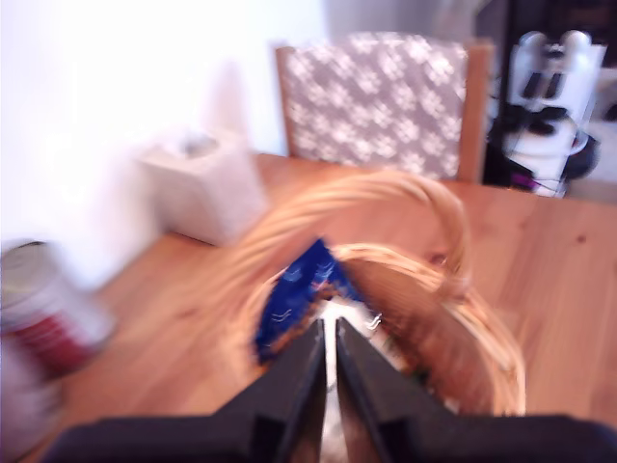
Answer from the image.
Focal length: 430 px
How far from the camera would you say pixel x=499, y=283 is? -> 0.449 m
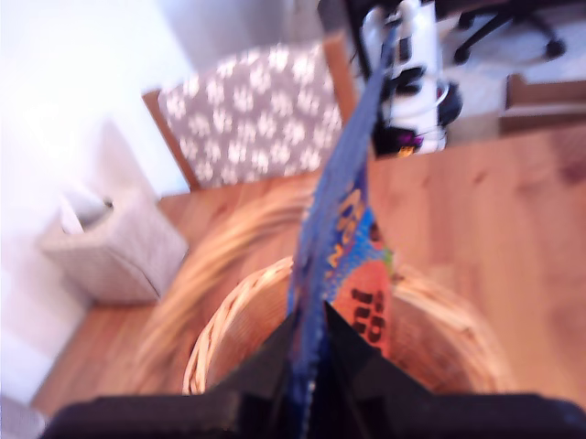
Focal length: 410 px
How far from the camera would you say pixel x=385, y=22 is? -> 1.914 m
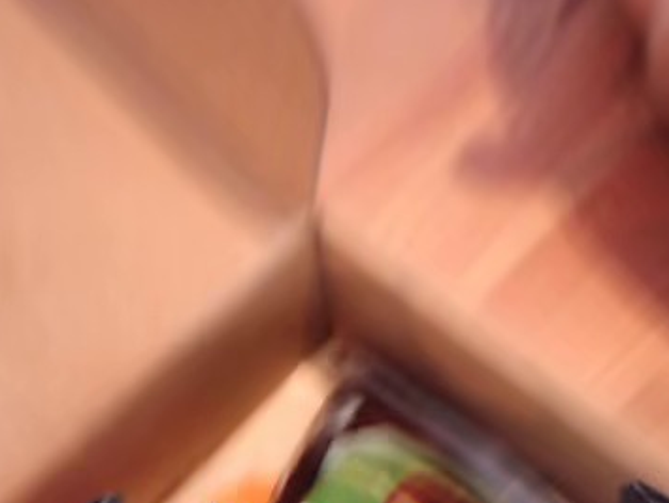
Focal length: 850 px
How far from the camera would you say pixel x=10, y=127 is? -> 0.166 m
